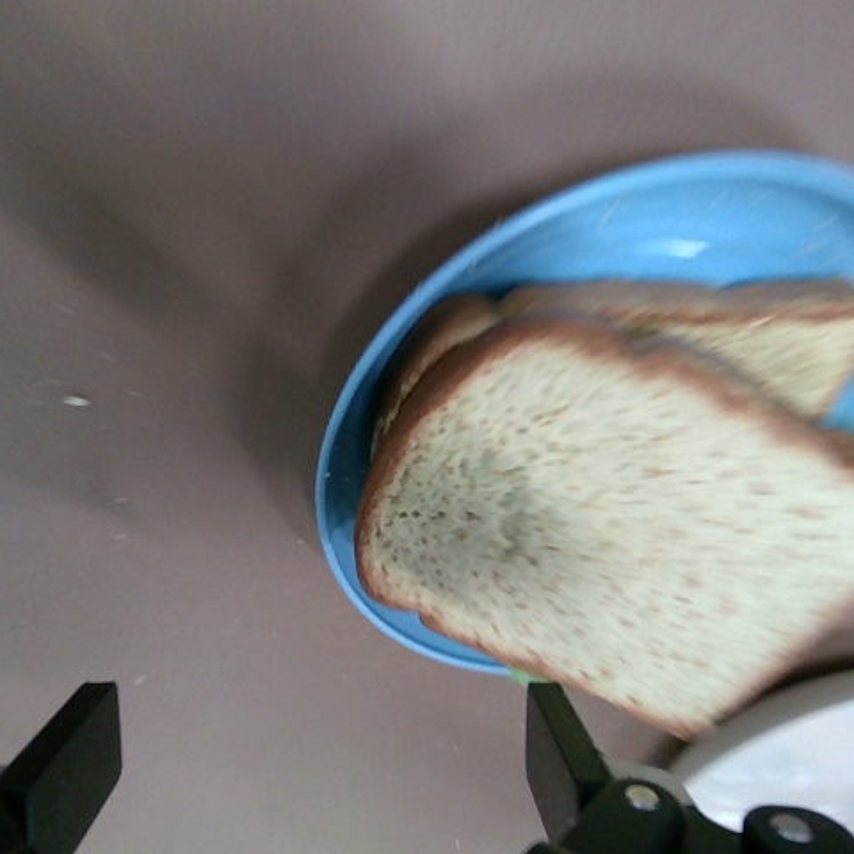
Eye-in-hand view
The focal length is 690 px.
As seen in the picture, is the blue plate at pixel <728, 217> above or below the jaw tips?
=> Above
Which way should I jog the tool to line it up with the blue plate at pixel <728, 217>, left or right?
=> Right
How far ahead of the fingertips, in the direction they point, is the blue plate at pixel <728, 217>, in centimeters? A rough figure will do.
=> 3 cm
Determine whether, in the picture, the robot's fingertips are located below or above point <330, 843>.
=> Above
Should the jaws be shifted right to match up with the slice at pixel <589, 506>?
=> Yes
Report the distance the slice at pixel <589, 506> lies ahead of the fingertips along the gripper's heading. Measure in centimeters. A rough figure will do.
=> 2 cm
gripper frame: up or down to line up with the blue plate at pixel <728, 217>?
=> Up
